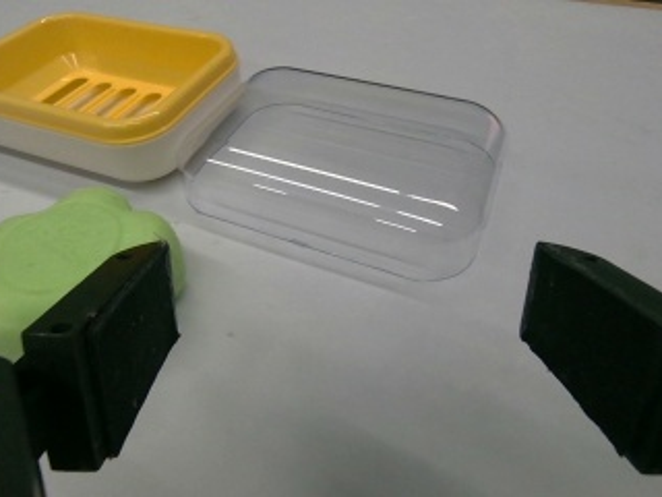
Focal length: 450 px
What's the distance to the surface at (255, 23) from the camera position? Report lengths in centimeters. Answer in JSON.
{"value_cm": 32.3}
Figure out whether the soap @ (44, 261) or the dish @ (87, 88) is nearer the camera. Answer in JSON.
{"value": "soap"}
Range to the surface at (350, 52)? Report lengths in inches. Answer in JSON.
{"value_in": 11.5}
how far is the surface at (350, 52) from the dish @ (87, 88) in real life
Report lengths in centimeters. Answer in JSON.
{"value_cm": 16.1}
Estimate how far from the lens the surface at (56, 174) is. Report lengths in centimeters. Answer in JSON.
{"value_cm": 21.2}
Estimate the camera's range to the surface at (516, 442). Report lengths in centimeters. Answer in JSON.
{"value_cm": 13.2}
